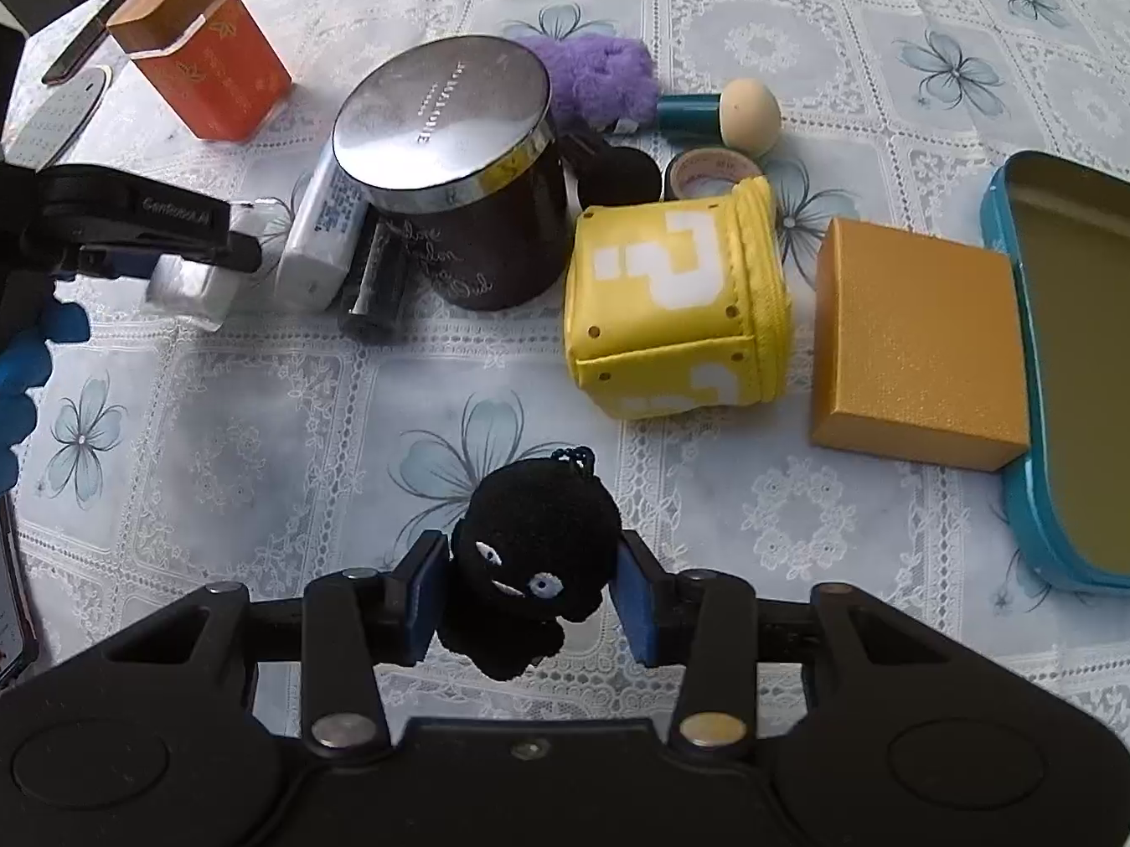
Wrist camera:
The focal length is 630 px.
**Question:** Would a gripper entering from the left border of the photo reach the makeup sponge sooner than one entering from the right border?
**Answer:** no

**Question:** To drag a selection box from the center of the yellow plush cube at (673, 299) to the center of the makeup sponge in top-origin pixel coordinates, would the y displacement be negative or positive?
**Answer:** negative

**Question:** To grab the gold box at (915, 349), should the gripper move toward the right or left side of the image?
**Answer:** right

